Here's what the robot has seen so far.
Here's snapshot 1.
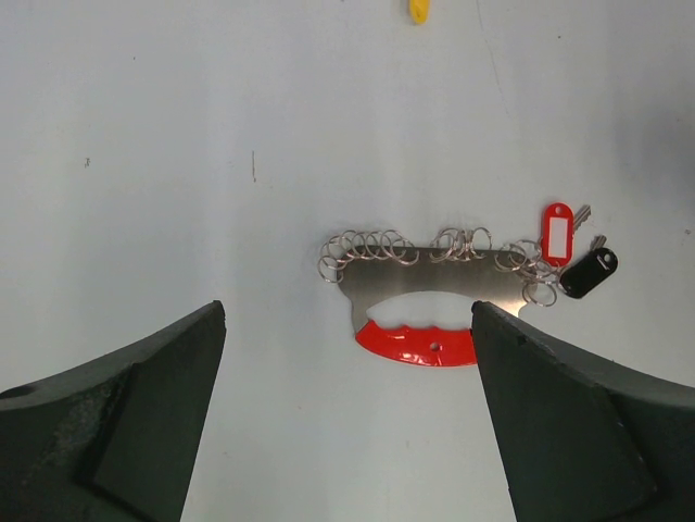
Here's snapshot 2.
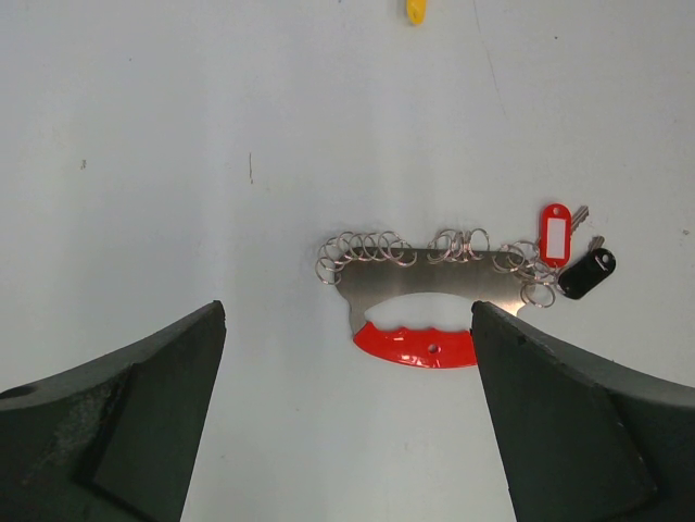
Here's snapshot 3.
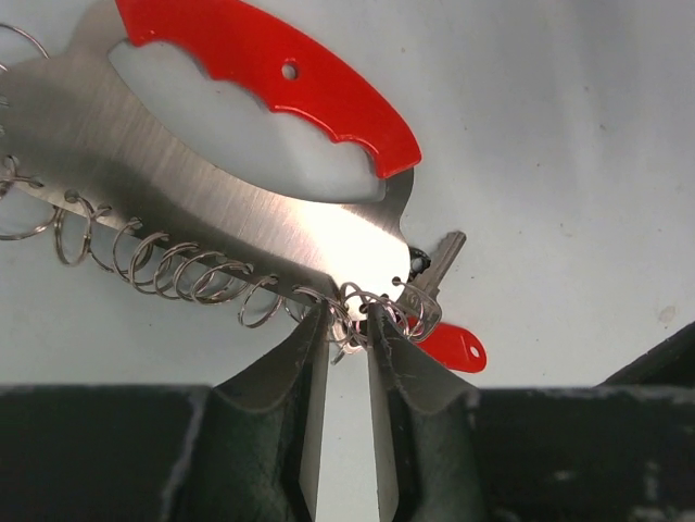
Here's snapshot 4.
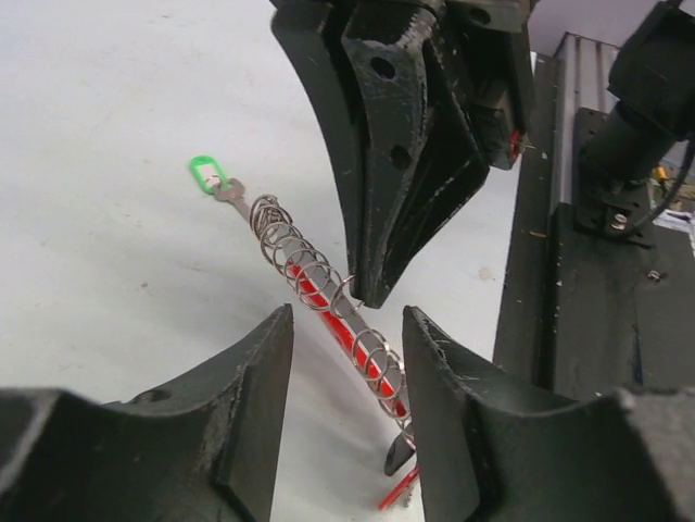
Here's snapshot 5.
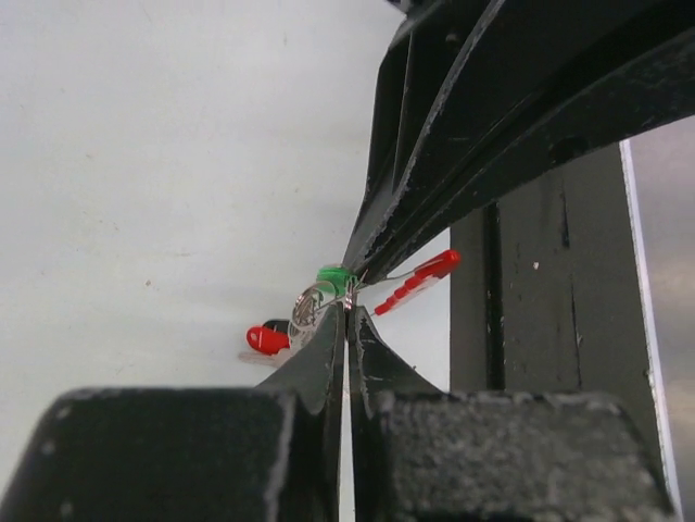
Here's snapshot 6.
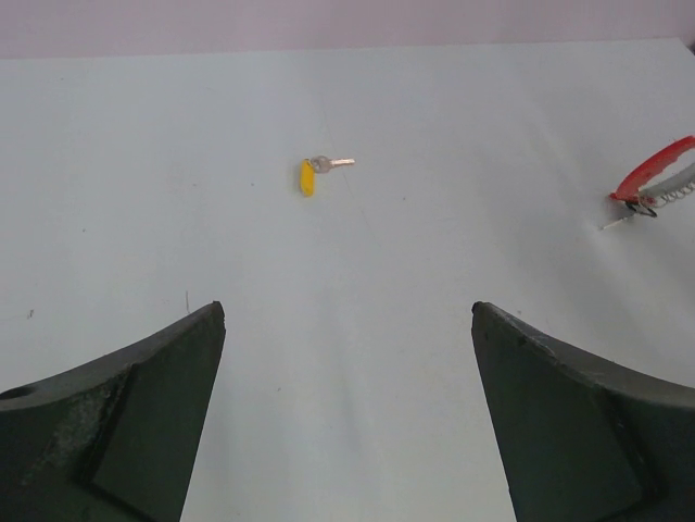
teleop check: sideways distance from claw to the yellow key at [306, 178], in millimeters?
left by 48
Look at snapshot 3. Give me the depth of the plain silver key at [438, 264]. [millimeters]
188
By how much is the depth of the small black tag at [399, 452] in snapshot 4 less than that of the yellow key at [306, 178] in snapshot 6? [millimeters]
251
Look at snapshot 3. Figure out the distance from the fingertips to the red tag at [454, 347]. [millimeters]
70
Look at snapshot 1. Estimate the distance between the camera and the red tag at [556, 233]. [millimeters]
319
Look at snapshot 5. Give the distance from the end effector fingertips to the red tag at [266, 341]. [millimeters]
197
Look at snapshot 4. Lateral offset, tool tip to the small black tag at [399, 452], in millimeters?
right by 29
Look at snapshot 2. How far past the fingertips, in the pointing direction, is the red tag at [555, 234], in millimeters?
138
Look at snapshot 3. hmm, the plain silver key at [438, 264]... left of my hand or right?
right
